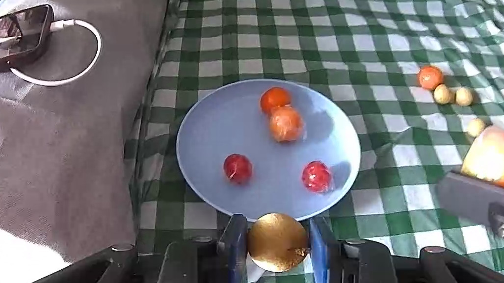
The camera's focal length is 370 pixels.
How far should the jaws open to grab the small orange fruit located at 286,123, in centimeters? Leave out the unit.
3.7
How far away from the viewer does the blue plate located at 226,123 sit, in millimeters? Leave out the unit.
411
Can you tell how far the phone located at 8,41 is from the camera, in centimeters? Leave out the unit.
24.4
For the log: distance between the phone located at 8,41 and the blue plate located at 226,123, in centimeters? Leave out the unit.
25.1
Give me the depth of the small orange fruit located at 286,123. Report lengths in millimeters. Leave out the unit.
391
